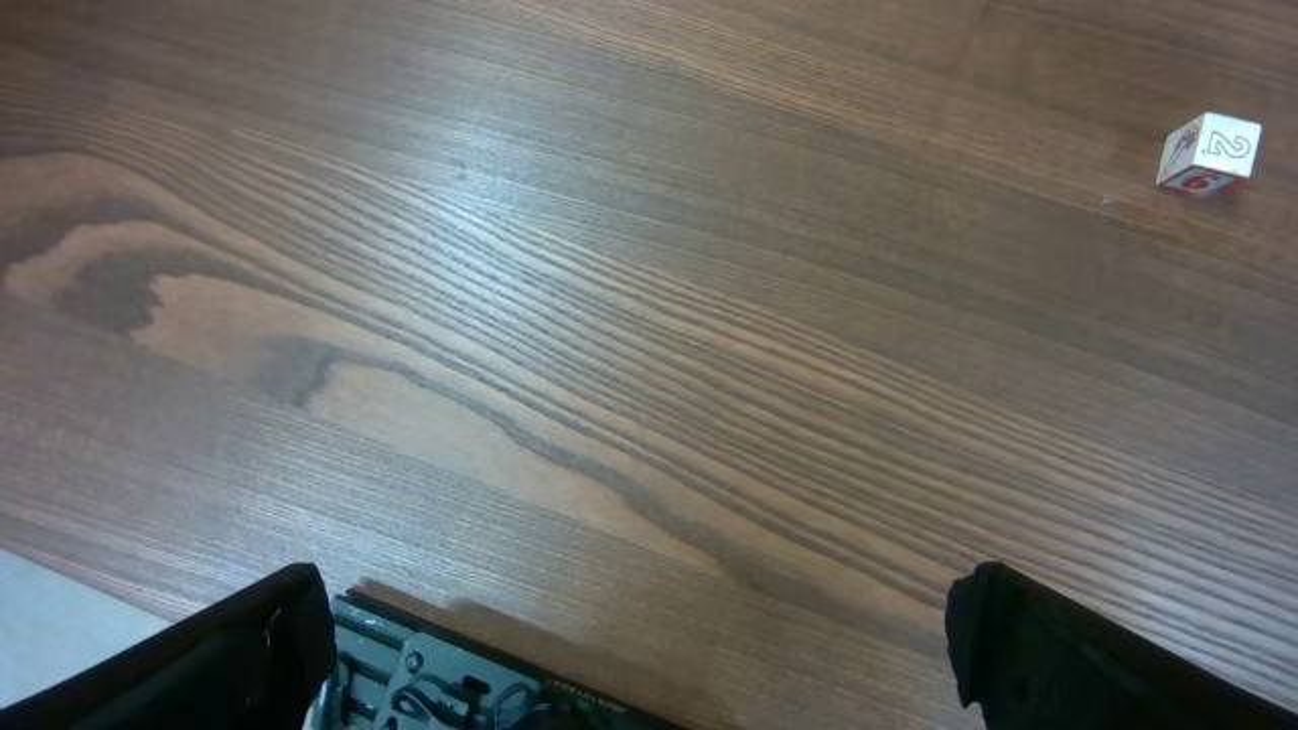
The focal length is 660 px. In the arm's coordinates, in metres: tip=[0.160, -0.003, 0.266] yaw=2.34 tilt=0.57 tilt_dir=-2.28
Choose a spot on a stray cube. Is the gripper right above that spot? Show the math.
Stray cube: pixel (1209, 151)
Spot straight below the gripper: (676, 482)
Offset right in the picture: about 0.281 m
Offset up in the picture: about 0.177 m
Picture right, in the arm's axes = (cos(yaw), sin(yaw)) = (cos(2.34), sin(2.34)) = (-0.696, 0.718)
Picture up, in the arm's axes = (-sin(yaw), cos(yaw)) = (-0.718, -0.696)
Move = offset right * picture right + offset up * picture up = 0.281 * (-0.696, 0.718) + 0.177 * (-0.718, -0.696) = (-0.323, 0.079) m
Goal = tip + move = (0.160, -0.003) + (-0.323, 0.079) = (-0.163, 0.076) m
Distance to move = sqrt((-0.323)^2 + 0.079^2) = 0.333 m
Lined up (within 0.02 m)? 0.333 >= 0.02, so no
